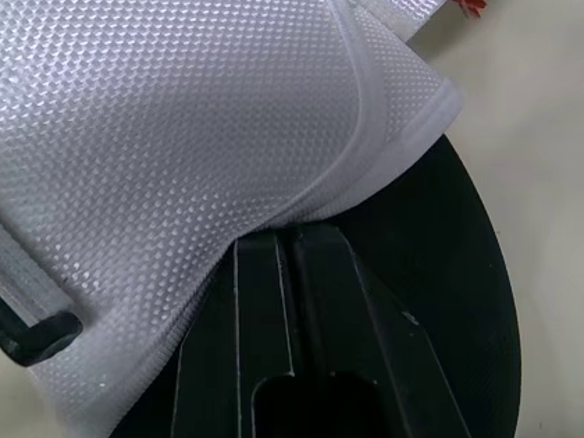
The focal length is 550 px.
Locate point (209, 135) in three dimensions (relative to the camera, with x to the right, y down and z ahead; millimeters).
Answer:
(-12, -12, 78)

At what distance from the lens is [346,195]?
9.3 centimetres

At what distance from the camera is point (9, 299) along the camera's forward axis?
2.41 inches

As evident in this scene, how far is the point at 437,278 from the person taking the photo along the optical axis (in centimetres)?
10.5

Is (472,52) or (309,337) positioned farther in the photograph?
(472,52)

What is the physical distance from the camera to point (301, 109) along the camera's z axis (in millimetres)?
85

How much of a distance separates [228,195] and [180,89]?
1.7cm

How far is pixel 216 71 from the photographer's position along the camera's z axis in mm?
79

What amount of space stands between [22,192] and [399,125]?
6.2 centimetres

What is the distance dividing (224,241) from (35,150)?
0.097ft

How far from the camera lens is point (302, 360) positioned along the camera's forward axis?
0.201 feet

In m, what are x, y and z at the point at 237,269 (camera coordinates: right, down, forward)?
(-0.007, 0.007, 0.073)

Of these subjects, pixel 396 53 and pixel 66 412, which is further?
pixel 396 53

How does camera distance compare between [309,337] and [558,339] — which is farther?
[558,339]

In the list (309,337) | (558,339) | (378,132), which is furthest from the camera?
(558,339)

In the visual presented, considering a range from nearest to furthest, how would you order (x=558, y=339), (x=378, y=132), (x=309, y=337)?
(x=309, y=337) < (x=378, y=132) < (x=558, y=339)

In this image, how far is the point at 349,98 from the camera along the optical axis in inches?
3.51

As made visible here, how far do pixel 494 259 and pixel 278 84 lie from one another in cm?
6.0

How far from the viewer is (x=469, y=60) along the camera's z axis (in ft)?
0.535

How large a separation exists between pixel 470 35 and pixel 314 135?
0.105m

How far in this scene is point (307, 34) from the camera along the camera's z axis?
0.087 metres

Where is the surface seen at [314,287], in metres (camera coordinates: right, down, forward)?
(0.003, 0.009, 0.069)
